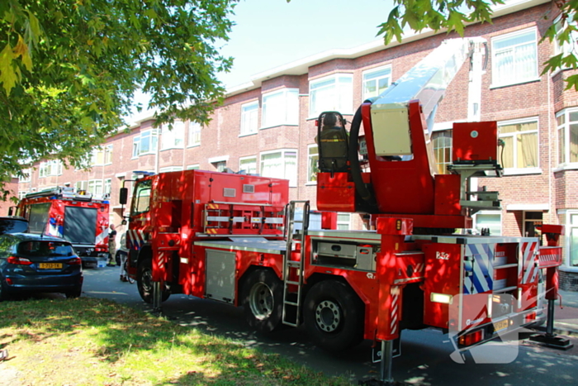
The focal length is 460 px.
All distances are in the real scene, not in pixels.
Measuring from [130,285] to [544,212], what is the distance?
44.2 ft

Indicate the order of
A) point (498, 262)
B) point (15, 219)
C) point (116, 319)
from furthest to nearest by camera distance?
point (15, 219), point (116, 319), point (498, 262)

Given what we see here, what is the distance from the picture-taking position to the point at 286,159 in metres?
22.9

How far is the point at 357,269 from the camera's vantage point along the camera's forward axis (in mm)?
5777

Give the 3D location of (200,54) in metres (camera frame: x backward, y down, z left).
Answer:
(-10.08, -3.03, 1.95)

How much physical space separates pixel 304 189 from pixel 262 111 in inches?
204

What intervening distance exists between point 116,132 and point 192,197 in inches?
435

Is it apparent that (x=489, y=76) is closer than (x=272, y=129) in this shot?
Yes

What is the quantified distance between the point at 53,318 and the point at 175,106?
5.15 metres

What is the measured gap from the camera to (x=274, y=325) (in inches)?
274

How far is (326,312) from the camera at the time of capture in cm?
620

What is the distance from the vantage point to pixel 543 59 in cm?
1519

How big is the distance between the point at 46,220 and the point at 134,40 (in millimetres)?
13223

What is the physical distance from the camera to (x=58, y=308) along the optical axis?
334 inches

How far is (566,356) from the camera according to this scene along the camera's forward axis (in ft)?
22.4

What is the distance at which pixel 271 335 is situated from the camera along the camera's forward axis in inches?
303

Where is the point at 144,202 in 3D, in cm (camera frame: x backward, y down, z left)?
(-1032, 20, 324)

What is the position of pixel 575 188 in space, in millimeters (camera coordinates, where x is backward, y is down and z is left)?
(-14008, -151, -8753)

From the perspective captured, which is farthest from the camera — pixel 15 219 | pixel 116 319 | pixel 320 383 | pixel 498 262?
pixel 15 219

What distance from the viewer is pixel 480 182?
55.4ft

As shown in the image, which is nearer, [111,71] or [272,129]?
[111,71]

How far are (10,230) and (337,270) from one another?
13.9m
